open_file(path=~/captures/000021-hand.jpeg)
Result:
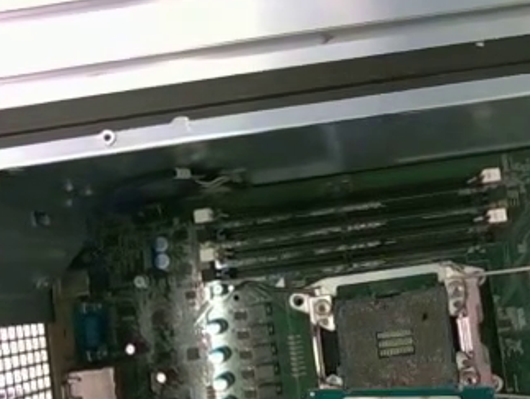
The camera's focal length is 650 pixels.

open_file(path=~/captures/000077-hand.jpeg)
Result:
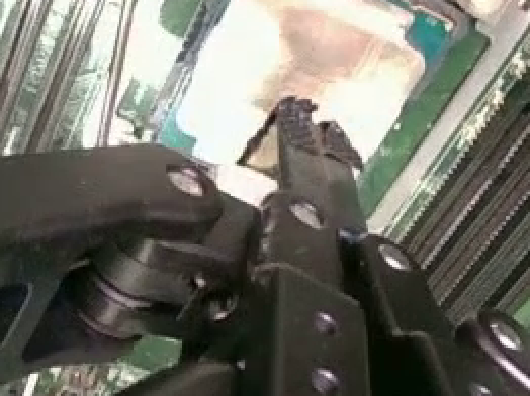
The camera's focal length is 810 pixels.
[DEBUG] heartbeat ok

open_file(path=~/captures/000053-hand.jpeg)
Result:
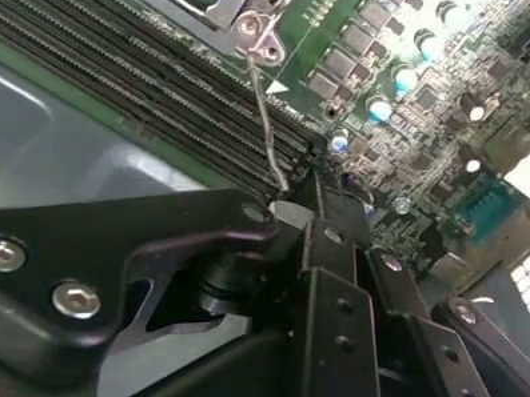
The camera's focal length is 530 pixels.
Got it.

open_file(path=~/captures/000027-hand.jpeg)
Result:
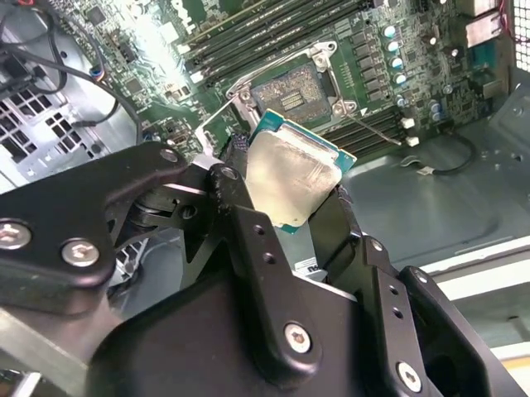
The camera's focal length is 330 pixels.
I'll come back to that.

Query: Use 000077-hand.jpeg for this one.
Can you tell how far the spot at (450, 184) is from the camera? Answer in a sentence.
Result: Along the camera's viewing axis, the spot at (450, 184) is 18.8 centimeters out.
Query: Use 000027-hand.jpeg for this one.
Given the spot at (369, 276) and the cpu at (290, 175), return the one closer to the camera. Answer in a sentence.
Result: Between the spot at (369, 276) and the cpu at (290, 175), the one more in the foreground is the spot at (369, 276).
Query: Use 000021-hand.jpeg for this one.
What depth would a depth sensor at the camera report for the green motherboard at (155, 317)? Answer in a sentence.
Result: The camera sees the green motherboard at (155, 317) at a depth of 35.2 centimeters.
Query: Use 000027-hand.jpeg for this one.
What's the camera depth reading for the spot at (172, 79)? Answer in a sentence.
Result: Looking through the camera, the spot at (172, 79) is about 28.7 centimeters away.
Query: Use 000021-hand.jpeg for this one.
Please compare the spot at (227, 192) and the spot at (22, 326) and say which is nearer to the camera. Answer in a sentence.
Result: Between the spot at (227, 192) and the spot at (22, 326), the one closer to the camera is the spot at (22, 326).
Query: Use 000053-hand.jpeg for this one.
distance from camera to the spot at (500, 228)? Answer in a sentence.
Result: The distance between the lens and the spot at (500, 228) is 21.2 centimeters.
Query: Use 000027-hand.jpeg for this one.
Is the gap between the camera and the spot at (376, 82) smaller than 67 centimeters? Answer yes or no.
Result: Yes.
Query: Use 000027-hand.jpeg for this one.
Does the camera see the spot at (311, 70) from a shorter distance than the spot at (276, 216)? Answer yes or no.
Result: No.
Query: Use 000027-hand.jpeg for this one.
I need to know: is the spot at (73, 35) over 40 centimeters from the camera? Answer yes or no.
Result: No.
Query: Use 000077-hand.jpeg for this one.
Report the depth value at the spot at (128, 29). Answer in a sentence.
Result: The spot at (128, 29) is at a depth of 15.8 centimeters.
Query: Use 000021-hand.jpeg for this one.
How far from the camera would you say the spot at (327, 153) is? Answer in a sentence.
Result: The spot at (327, 153) has a depth from the camera of 30.3 centimeters.
